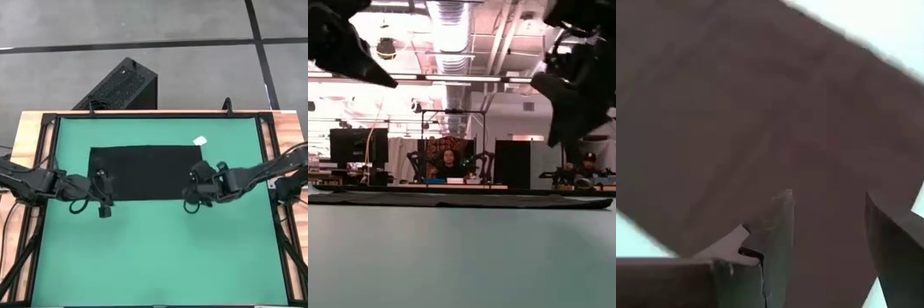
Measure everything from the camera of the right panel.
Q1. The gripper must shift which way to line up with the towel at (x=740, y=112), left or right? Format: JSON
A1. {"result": "left"}

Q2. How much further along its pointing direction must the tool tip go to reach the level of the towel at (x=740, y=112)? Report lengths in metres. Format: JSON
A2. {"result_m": 0.121}

